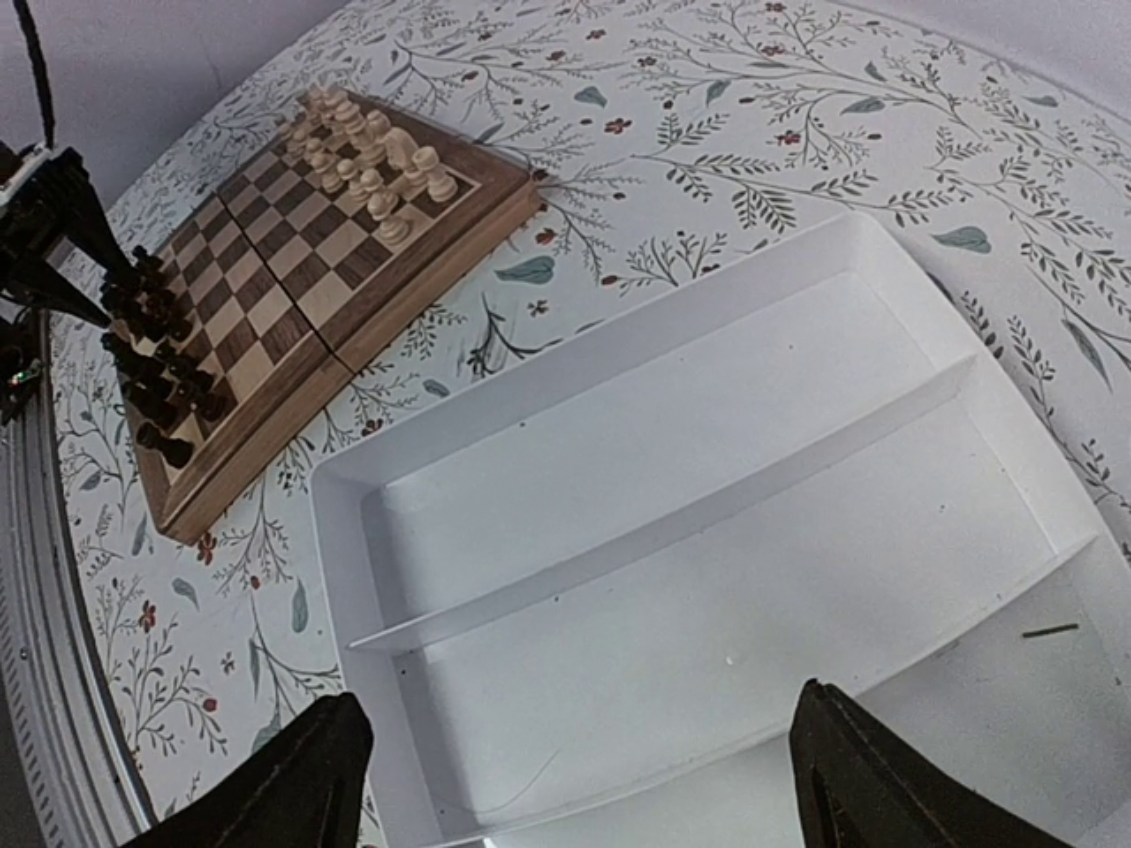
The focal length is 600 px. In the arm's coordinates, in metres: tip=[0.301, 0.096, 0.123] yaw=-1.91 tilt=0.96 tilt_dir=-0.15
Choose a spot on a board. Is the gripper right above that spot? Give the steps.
Board: pixel (292, 292)
Going straight down, the gripper lands at: (662, 719)
Error right in the picture: about -0.191 m
Error up in the picture: about 0.223 m
Picture right, in the arm's axes = (cos(yaw), sin(yaw)) = (cos(-1.91), sin(-1.91)) = (-0.333, -0.943)
Picture up, in the arm's axes = (-sin(yaw), cos(yaw)) = (0.943, -0.333)
Move = error right * picture right + error up * picture up = -0.191 * (-0.333, -0.943) + 0.223 * (0.943, -0.333) = (0.274, 0.106) m
Target = tip + move = (0.301, 0.096) + (0.274, 0.106) = (0.575, 0.202) m
Distance to move = sqrt(0.274^2 + 0.106^2) = 0.294 m
Lined up (within 0.02 m)? 0.294 >= 0.02, so no
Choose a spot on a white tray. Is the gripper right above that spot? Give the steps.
White tray: pixel (780, 477)
Going straight down, the gripper lands at: (662, 719)
Error right in the picture: about 0.050 m
Error up in the picture: about 0.082 m
Picture right, in the arm's axes = (cos(yaw), sin(yaw)) = (cos(-1.91), sin(-1.91)) = (-0.333, -0.943)
Picture up, in the arm's axes = (-sin(yaw), cos(yaw)) = (0.943, -0.333)
Move = error right * picture right + error up * picture up = 0.050 * (-0.333, -0.943) + 0.082 * (0.943, -0.333) = (0.061, -0.074) m
Target = tip + move = (0.301, 0.096) + (0.061, -0.074) = (0.362, 0.022) m
Distance to move = sqrt(0.061^2 + (-0.074)^2) = 0.096 m
Lined up (within 0.02 m)? 0.096 >= 0.02, so no
